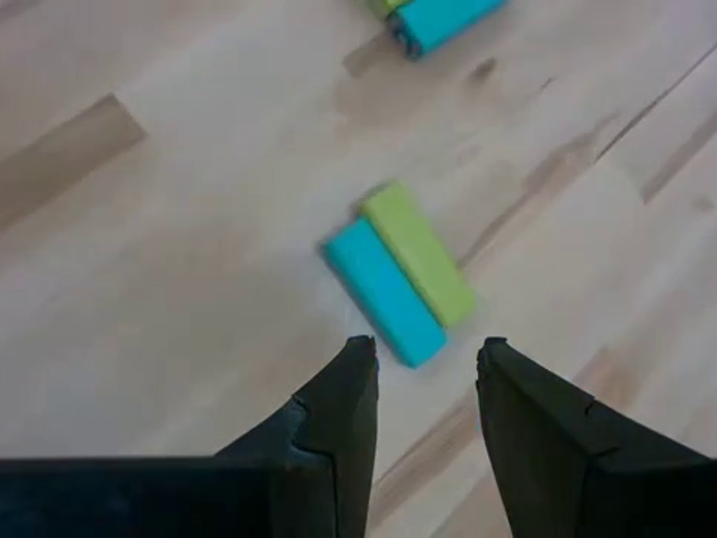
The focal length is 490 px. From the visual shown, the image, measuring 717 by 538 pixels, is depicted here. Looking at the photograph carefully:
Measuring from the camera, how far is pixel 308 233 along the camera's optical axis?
9.40 inches

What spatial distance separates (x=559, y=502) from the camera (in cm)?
6.4

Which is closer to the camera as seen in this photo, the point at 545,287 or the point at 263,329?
the point at 263,329

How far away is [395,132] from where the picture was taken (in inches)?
9.89

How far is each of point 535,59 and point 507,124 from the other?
0.045 metres

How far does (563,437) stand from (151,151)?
212 mm

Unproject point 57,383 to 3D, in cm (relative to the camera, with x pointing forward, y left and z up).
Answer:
(21.0, 12.7, -4.9)

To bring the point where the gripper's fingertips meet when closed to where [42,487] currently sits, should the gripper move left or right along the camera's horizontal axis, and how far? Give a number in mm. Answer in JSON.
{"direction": "left", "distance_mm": 39}

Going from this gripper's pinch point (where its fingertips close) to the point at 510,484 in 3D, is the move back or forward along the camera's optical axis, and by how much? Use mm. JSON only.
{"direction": "back", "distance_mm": 26}

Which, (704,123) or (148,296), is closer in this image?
(148,296)

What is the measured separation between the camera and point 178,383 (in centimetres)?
22.3

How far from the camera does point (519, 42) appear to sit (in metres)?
0.272

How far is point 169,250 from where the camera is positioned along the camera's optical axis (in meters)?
0.222

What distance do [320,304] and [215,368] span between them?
57 mm

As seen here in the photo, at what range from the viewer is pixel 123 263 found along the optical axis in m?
0.217

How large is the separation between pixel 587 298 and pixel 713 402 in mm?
127

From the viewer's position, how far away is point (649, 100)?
0.297m

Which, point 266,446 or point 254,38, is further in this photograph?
point 254,38

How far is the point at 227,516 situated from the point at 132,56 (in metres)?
0.233

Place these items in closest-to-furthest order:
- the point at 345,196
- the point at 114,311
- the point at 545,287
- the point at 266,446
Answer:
the point at 266,446 → the point at 114,311 → the point at 345,196 → the point at 545,287

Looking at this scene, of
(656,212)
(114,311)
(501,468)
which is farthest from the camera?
(656,212)

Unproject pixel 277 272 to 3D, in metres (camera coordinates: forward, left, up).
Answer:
(0.235, 0.039, -0.002)

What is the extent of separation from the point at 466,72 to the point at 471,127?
0.100 feet

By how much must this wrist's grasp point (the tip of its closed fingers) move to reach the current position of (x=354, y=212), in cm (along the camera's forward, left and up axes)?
(13.6, 1.8, 4.8)

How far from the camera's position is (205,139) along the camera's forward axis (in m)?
0.227

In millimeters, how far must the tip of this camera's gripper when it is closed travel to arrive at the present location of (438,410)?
160

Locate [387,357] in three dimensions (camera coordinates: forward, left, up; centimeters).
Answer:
(24.9, -1.5, -4.6)
